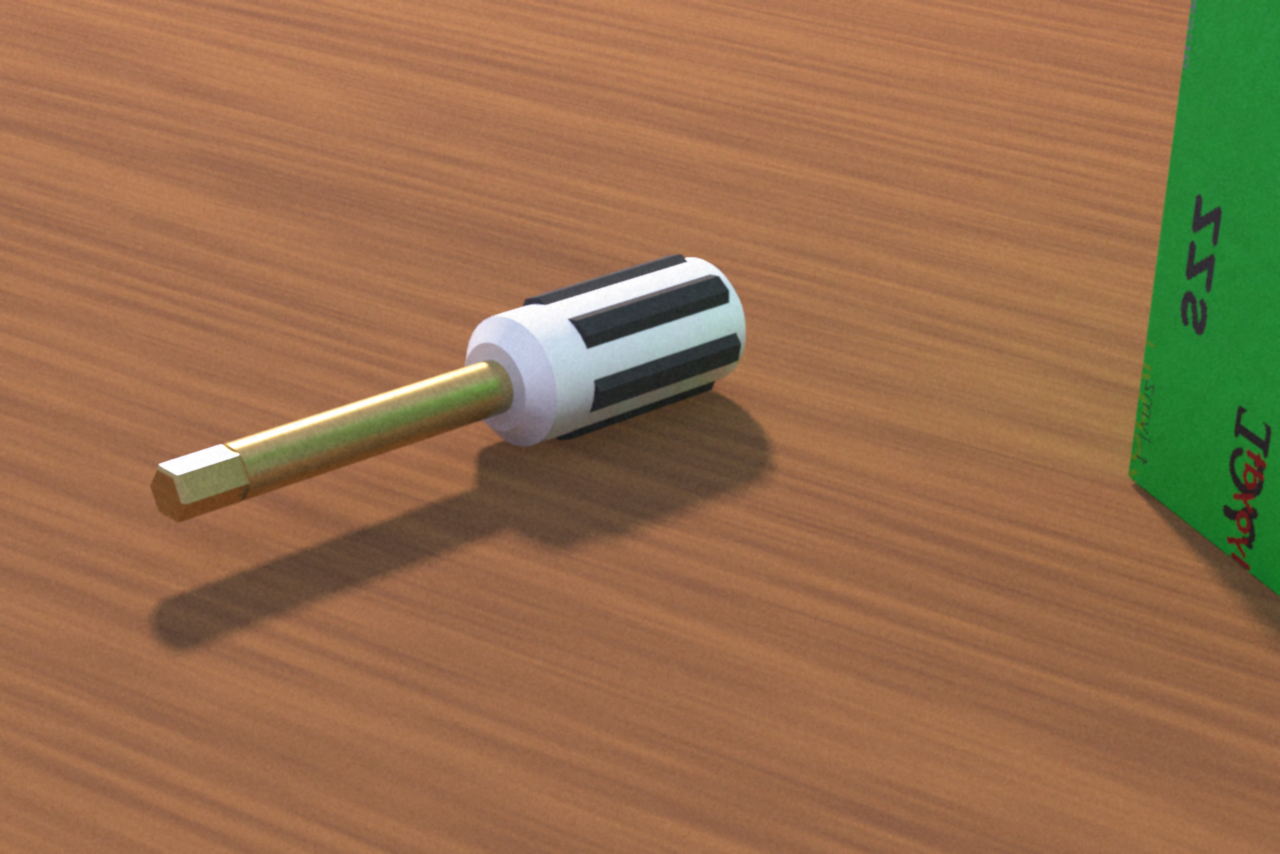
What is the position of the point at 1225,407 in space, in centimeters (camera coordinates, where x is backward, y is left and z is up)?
(-35.7, -7.6, 0.3)

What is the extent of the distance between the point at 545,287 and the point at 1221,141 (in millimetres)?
126

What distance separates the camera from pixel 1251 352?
1.150ft

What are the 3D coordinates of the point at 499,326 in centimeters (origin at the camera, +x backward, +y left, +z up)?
(-37.5, 1.9, 1.4)

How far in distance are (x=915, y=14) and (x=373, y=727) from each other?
0.330m

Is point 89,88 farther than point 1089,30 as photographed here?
No

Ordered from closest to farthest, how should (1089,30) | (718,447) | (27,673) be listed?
1. (27,673)
2. (718,447)
3. (1089,30)

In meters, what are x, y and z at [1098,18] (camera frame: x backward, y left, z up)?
(-0.608, -0.101, 0.090)

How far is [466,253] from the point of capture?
452 mm

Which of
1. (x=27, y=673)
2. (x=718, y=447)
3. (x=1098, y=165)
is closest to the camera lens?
(x=27, y=673)

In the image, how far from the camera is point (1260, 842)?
0.298m

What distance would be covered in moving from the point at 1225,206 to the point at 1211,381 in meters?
0.023

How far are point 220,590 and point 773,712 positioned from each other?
7.2 cm

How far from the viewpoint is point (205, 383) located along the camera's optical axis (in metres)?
0.398

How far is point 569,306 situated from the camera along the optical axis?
38.0 cm

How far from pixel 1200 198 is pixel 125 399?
15.2cm

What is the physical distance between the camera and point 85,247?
0.446m

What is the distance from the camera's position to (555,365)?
0.372 meters

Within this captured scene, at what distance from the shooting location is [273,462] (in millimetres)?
347

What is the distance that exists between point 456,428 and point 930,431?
0.071 m

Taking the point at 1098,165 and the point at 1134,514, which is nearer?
the point at 1134,514

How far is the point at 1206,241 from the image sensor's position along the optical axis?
0.357 meters
